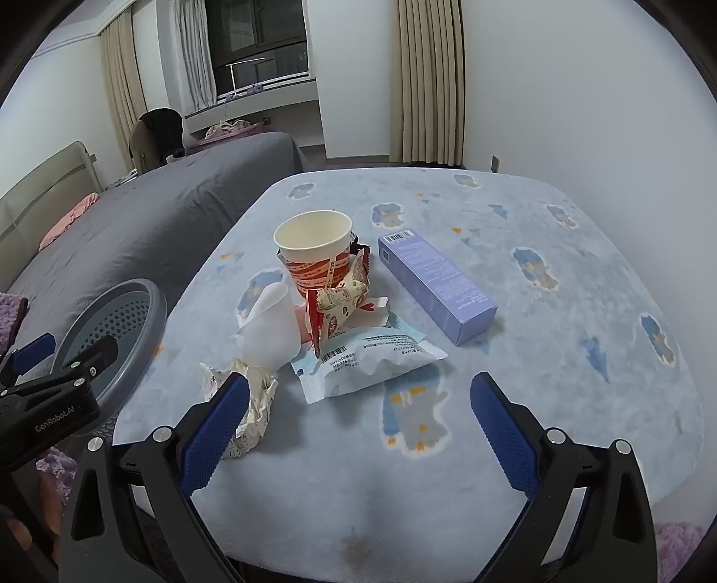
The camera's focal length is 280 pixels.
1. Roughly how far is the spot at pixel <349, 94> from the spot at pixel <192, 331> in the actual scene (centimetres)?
205.9 cm.
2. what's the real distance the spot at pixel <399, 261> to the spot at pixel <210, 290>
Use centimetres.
23.8 cm.
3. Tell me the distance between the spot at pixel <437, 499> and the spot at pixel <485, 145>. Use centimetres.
162.8 cm.
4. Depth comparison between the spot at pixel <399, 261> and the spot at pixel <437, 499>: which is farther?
The spot at pixel <399, 261>.
